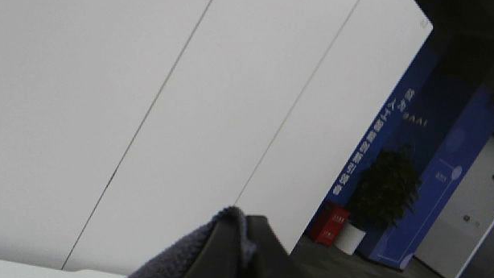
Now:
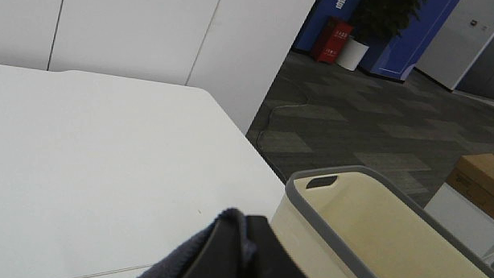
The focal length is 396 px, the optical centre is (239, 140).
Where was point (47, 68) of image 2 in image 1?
[62, 268]
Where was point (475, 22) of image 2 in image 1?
[468, 218]
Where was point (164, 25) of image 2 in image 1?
[178, 230]
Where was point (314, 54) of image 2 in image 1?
[312, 234]
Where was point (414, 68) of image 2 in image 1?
[413, 257]
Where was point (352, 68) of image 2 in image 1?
[350, 253]
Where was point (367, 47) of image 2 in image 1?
[364, 233]
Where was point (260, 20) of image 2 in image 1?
hidden
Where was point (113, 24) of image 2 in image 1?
[133, 229]
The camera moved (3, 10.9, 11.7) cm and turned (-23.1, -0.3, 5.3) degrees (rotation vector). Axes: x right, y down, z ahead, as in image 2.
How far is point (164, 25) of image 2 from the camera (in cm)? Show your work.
In image 1: (178, 230)
Lens distortion: small
With the camera's turn undone = (178, 230) rotated by (23.1, 0.3, -5.3) degrees = (182, 73)
Shift in y = 73 - 25 = 48 px
Pixels from centre = 73 - 140 = -67 px
Depth = (focal length * move down - pixels from centre * move ahead) / shift = (396 * 10.9 - (-67) * 11.7) / 48 = (4316.4 - (-783.9)) / 48 = 5100.3 / 48 = 106.3 cm
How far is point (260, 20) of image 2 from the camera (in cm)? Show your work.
In image 1: hidden, so can't triangulate
Estimated depth ~ 124.3 cm
